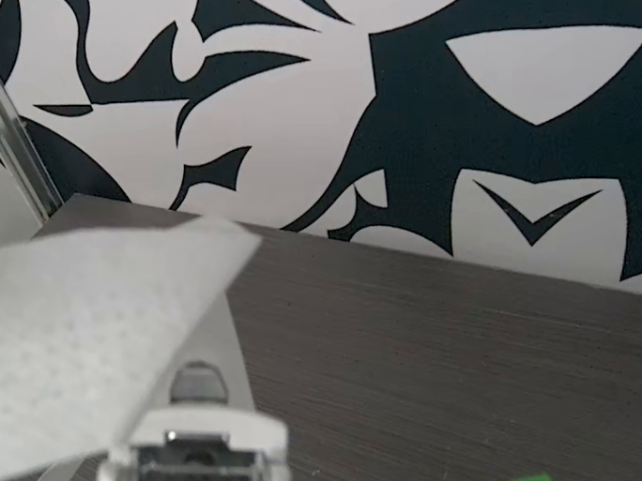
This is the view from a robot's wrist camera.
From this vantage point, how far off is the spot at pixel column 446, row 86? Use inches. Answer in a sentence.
The spot at pixel column 446, row 86 lies at roughly 19.3 inches from the camera.
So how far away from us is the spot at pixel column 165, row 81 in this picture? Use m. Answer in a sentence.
From the viewpoint of this photo, the spot at pixel column 165, row 81 is 0.613 metres away.
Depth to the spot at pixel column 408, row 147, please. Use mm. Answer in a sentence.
From the viewpoint of this photo, the spot at pixel column 408, row 147 is 533 millimetres away.
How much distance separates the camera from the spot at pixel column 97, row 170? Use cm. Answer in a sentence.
In this image, the depth of the spot at pixel column 97, row 170 is roughly 74.3 centimetres.
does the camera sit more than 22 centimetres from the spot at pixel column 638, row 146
yes
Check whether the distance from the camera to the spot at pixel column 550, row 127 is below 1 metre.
yes
